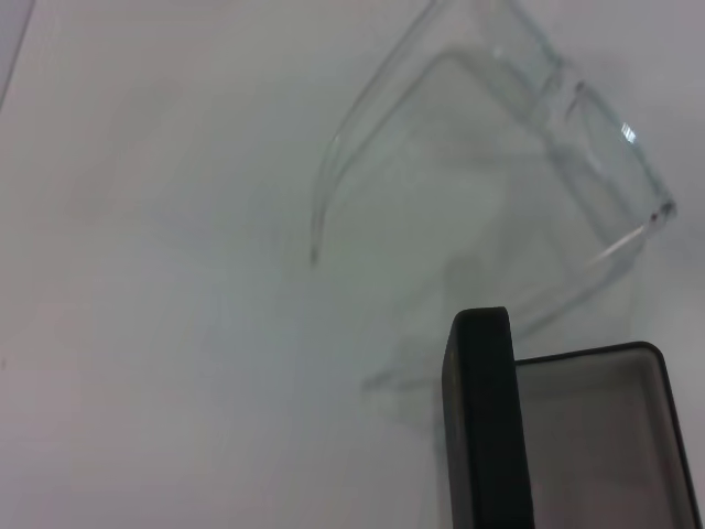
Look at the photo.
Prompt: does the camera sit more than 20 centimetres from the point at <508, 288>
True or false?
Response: True.

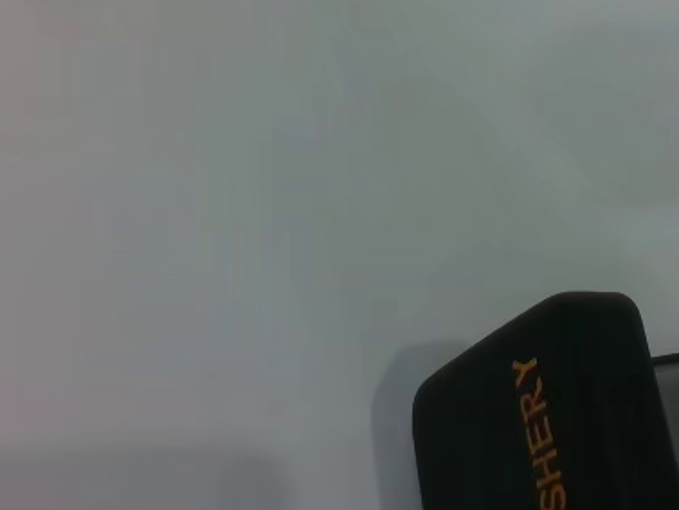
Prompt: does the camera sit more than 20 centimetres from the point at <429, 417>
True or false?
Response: True.

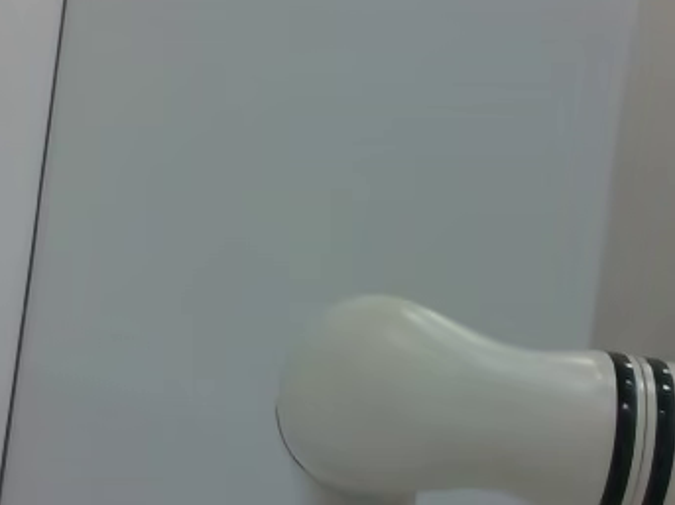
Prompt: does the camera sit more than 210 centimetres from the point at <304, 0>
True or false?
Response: False.

